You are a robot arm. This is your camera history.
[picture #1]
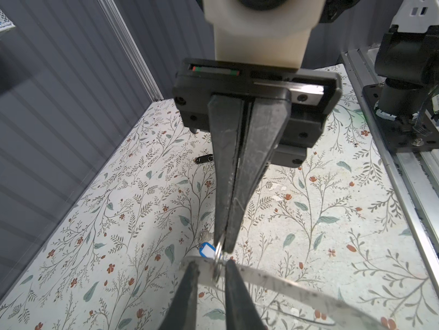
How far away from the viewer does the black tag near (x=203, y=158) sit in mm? From the lens, the black tag near (x=203, y=158) is about 463 millimetres away.
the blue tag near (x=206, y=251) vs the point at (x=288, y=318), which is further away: For the blue tag near (x=206, y=251) versus the point at (x=288, y=318), the deeper object is the blue tag near (x=206, y=251).
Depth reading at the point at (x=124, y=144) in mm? The distance from the camera to the point at (x=124, y=144) comes out to 633 millimetres.
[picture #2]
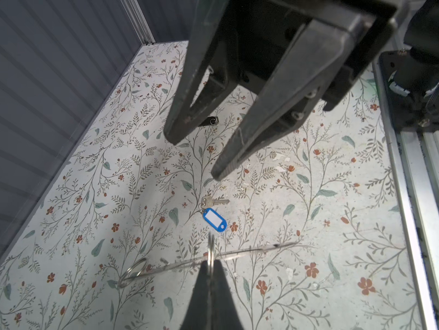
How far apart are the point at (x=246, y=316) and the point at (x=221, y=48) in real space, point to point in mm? From the point at (x=246, y=316) to the point at (x=221, y=48) it is 300 millimetres.
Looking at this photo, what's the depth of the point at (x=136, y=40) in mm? Relative to the camera, the point at (x=136, y=40) sits at a depth of 709 millimetres.
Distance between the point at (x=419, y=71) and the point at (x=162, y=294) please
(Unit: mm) From the point at (x=419, y=71) to the point at (x=162, y=294) it is 543 millimetres.
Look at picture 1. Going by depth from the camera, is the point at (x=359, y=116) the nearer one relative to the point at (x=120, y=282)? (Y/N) N
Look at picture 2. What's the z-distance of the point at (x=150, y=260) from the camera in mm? The distance from the camera to the point at (x=150, y=260) comes out to 316 millimetres.
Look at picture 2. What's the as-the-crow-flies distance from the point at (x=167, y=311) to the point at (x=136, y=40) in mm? The point at (x=167, y=311) and the point at (x=136, y=40) sit about 830 millimetres from each other.
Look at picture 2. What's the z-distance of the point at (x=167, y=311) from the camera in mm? From the look of it, the point at (x=167, y=311) is 276 millimetres from the camera.
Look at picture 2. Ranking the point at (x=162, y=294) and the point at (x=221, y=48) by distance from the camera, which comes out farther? Of the point at (x=162, y=294) and the point at (x=221, y=48), the more distant from the viewpoint is the point at (x=162, y=294).
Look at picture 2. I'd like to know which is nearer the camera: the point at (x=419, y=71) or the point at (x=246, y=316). Depth-wise, of the point at (x=419, y=71) and the point at (x=246, y=316), the nearer is the point at (x=246, y=316).
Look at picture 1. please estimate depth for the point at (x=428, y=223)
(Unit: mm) The distance between the lens and the point at (x=428, y=223) is 259 millimetres.
